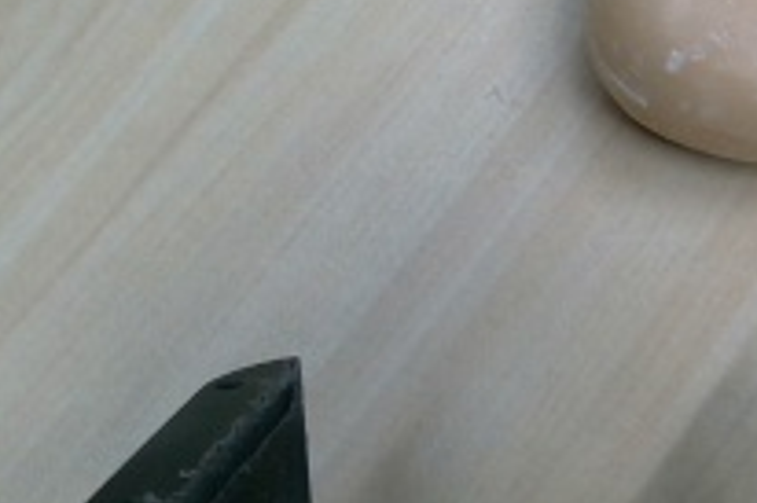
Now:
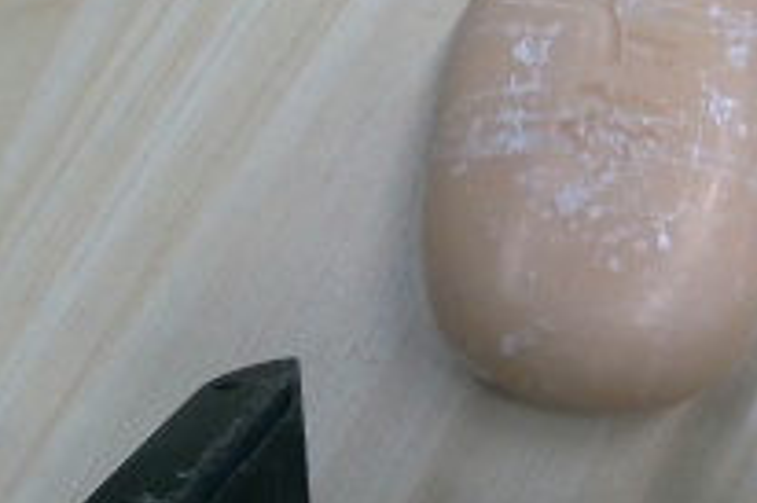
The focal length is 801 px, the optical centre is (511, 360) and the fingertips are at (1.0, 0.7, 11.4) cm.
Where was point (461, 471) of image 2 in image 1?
[590, 213]
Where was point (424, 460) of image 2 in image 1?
[556, 196]
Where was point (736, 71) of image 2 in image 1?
out of view
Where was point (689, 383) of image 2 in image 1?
out of view
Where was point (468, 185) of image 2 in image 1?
out of view
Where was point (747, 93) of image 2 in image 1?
out of view
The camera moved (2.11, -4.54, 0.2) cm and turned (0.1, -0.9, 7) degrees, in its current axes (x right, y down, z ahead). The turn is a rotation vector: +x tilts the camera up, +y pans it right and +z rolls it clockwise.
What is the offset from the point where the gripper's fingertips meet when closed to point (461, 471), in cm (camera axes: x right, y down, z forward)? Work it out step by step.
Same point in image 1: (590, 213)
Lens distortion: small
Corrected for the turn = (590, 213) rotated by (-0.1, 0.9, -7) degrees = (584, 205)
Shift in y = 205 - 471 = -266 px
Pixels from centre = 205 - 360 = -155 px
Depth = (focal length × move down - pixels from centre × move ahead) / shift = (801 × (-4.54) - (-155) × 0.2) / (-266) = (-3636.54 - (-31)) / (-266) = -3605.54 / (-266) = 13.6 cm
Right of the camera = (x - centre x) × depth / focal length = (461 - 511) × 13.6 / 801 = -0.8 cm
Down from the camera = (y - centre y) × depth / focal length = (471 - 360) × 13.6 / 801 = 1.9 cm
From the fingertips = (right, down, depth) - fingertips = (-0.8, 1.9, 13.6) - (1.0, 0.7, 11.4) = (-1.8, 1.2, 2.2) cm
Between the fingers? no
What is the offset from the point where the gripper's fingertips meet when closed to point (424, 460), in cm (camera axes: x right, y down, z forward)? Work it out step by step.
Same point in image 1: (556, 196)
Lens distortion: small
Corrected for the turn = (556, 196) rotated by (-0.1, 0.9, -7) degrees = (548, 192)
Shift in y = 192 - 460 = -268 px
Pixels from centre = 192 - 360 = -168 px
Depth = (focal length × move down - pixels from centre × move ahead) / shift = (801 × (-4.54) - (-168) × 0.2) / (-268) = (-3636.54 - (-33.6)) / (-268) = -3602.94 / (-268) = 13.4 cm
Right of the camera = (x - centre x) × depth / focal length = (424 - 511) × 13.4 / 801 = -1.5 cm
Down from the camera = (y - centre y) × depth / focal length = (460 - 360) × 13.4 / 801 = 1.7 cm
From the fingertips = (right, down, depth) - fingertips = (-1.5, 1.7, 13.4) - (1.0, 0.7, 11.4) = (-2.5, 1.0, 2.0) cm
Between the fingers? no
